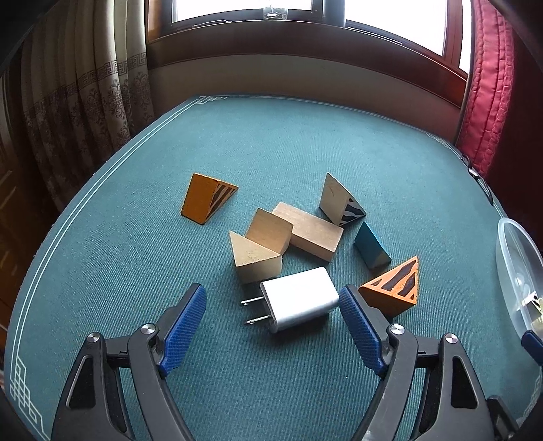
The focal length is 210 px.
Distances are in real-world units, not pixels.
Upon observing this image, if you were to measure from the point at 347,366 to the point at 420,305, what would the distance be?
8.2 centimetres

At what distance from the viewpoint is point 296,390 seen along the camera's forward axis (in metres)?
0.10

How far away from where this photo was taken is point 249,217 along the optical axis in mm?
186

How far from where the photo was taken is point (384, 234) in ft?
0.59

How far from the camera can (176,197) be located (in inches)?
7.89

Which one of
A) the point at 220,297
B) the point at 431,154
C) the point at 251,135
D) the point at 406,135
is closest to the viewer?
the point at 220,297

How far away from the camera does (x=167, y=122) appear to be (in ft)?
1.14

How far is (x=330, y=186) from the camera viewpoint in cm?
17.1

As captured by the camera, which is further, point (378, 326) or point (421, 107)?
point (421, 107)

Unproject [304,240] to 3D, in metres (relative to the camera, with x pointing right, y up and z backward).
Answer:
(0.024, -0.008, -0.156)

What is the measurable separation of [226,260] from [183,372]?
0.09 meters

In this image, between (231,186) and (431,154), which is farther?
(431,154)

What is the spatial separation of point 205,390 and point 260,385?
0.03 meters

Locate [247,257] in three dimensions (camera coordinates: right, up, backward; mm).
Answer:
(-14, -17, -124)

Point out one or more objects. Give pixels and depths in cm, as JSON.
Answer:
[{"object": "tabletop", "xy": [135, 237], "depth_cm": 16.3}]

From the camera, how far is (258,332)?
0.400ft

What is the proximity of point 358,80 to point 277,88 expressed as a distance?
234 millimetres

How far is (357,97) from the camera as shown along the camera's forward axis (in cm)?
47.2
